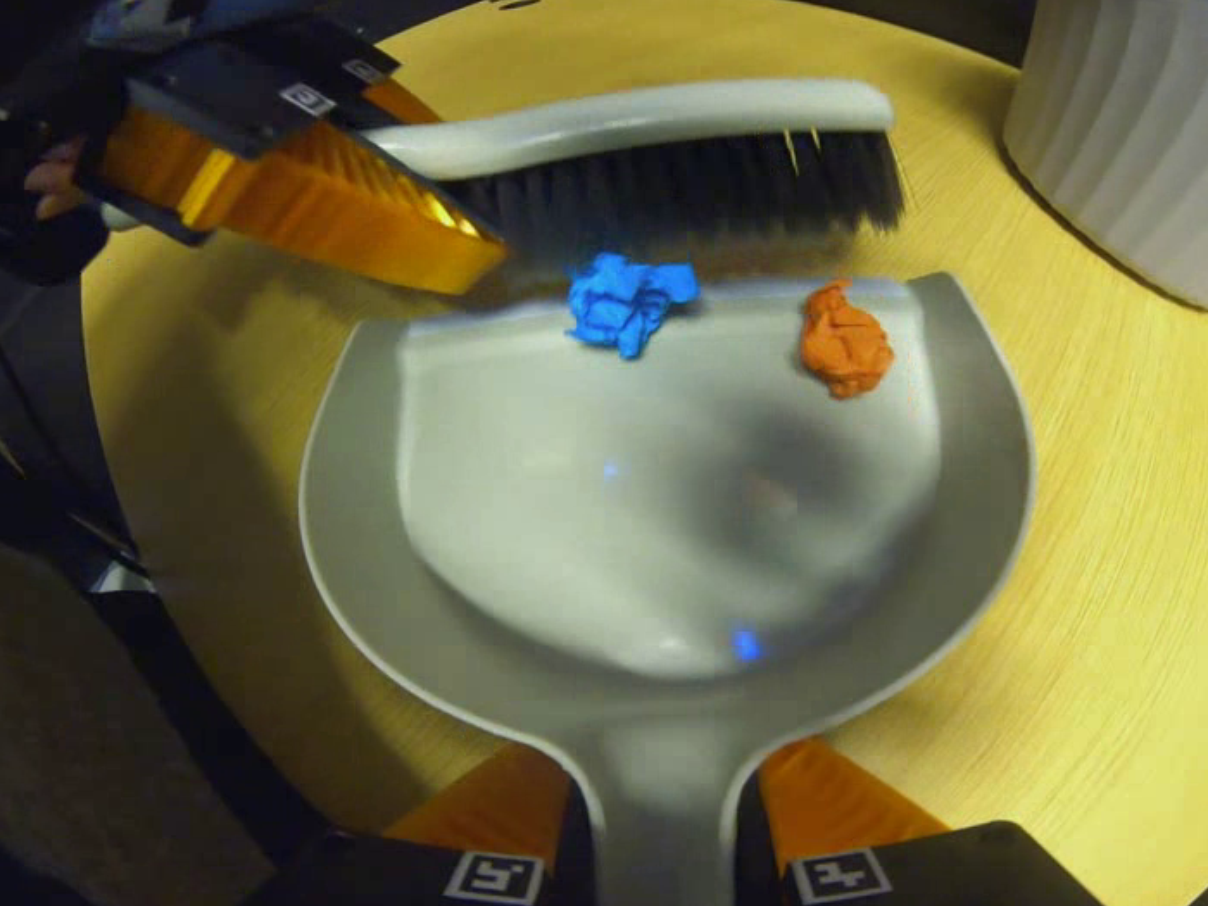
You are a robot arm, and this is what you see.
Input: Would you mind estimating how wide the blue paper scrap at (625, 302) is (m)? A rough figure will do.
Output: Somewhere near 0.04m.
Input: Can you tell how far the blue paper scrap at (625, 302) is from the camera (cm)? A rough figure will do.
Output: The blue paper scrap at (625, 302) sits about 17cm away.
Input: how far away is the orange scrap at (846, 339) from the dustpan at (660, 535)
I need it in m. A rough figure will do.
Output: Best guess: 0.09m.
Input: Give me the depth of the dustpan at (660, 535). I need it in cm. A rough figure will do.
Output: Somewhere near 17cm.
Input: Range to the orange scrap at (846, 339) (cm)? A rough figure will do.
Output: Depth: 17cm.
